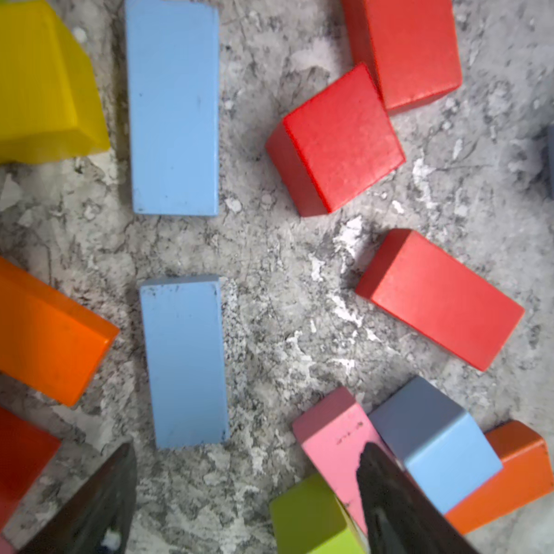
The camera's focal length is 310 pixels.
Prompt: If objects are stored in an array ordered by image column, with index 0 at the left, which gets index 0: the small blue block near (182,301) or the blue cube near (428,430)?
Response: the small blue block

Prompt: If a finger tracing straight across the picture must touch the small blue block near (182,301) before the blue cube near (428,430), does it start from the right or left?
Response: left

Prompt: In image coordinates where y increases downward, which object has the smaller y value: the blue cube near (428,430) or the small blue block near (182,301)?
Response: the small blue block

